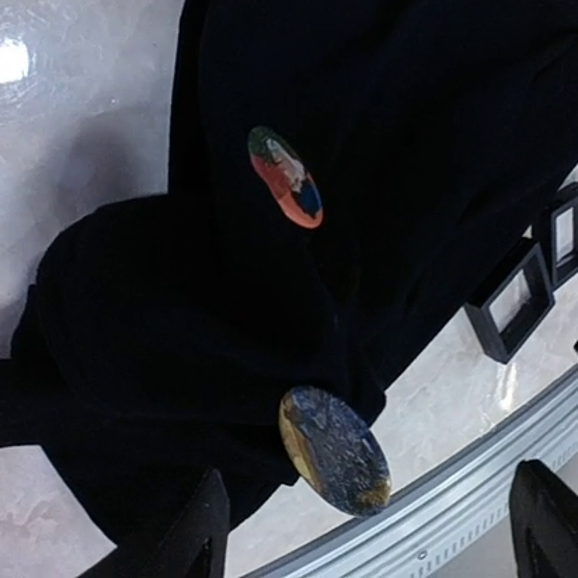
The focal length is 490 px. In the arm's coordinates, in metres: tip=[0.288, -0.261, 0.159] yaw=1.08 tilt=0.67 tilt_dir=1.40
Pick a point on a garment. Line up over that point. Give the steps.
Garment: at (435, 58)
Where the gripper would land: (244, 384)
Offset right in the image ≈ 0.147 m
Offset up in the image ≈ 0.108 m
Image right, in the arm's axes = (cos(yaw), sin(yaw)) = (cos(1.08), sin(1.08)) = (0.471, 0.882)
Image up, in the arm's axes = (-sin(yaw), cos(yaw)) = (-0.882, 0.471)
Move = offset right * image right + offset up * image up = 0.147 * (0.471, 0.882) + 0.108 * (-0.882, 0.471) = (-0.026, 0.181) m
Goal = tip + move = (0.288, -0.261) + (-0.026, 0.181) = (0.262, -0.080) m
Distance to move = sqrt((-0.026)^2 + 0.181^2) = 0.183 m
Lined up before moving (within 0.02 m)? 0.183 >= 0.02, so no
